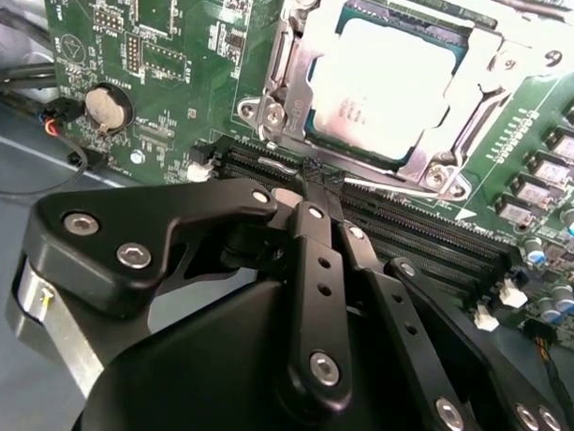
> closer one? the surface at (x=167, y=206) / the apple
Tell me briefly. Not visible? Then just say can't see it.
can't see it
> Depth estimate for the cpu, please. Report lengths in centimeters. No need to be exact. Tell me briefly. Not visible? Then just say can't see it.
The cpu sits about 13 cm away.
> How far apart are the surface at (x=514, y=259) and the surface at (x=139, y=106) in real space, point to point? Report lengths in centimeters. No need to be exact. Tell me briefly.
Straight line: 18 cm.
